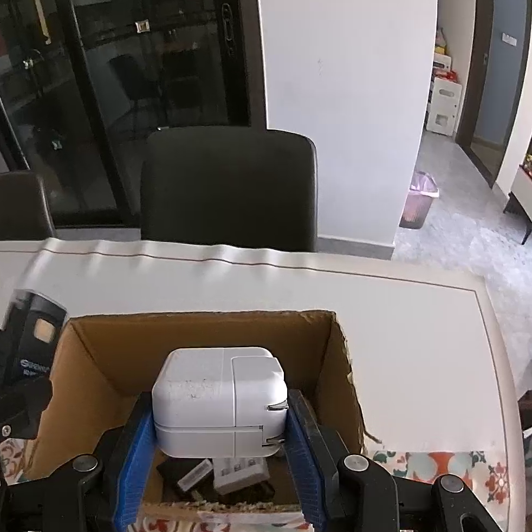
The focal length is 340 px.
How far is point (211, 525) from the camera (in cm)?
29.1
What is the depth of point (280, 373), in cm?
10.8
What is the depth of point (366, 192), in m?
1.23
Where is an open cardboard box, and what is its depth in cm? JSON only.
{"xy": [345, 354], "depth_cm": 22.4}
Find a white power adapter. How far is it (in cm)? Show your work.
Position in the image: (220, 403)
Endpoints: (152, 404), (286, 402)
Span in the image = √((286 − 152)² + (404 − 402)²) = 134 px
Physical span ≈ 4.2 cm
Depth = focal length × physical span ÷ span in the image = 340 × 4.2 ÷ 134 = 10.7 cm
